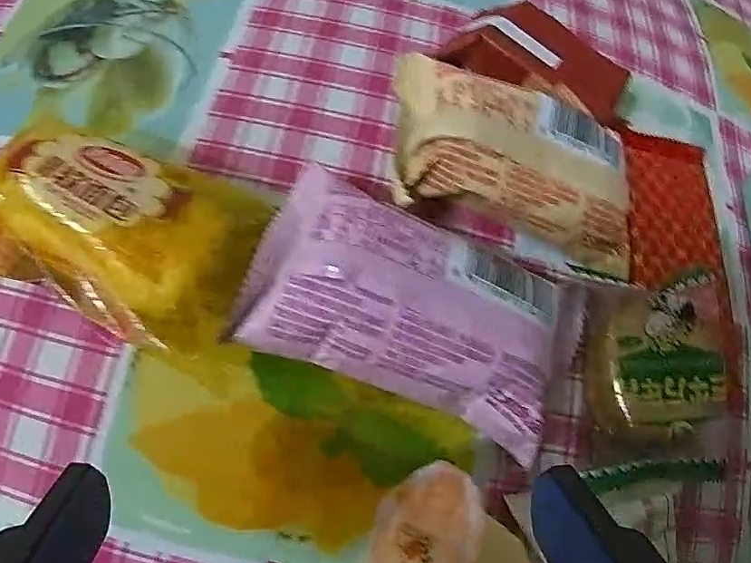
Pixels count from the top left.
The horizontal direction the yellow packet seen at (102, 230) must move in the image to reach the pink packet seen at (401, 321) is right.
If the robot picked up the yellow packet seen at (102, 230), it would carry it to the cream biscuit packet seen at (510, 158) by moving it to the right in the frame.
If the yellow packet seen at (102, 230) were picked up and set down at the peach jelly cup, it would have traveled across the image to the right.
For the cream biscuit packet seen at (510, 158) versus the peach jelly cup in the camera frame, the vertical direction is up.
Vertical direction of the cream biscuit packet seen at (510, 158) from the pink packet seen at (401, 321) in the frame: up
